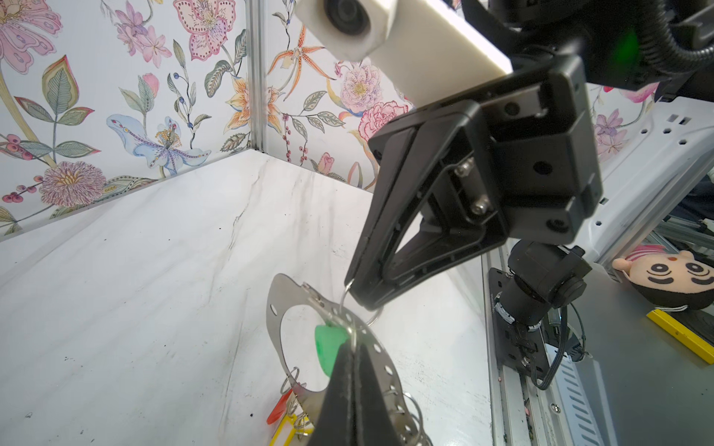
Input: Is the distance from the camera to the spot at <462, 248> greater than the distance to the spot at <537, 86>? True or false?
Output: True
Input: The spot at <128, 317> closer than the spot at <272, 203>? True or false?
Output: True
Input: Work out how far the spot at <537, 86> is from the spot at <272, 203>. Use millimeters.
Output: ~541 mm
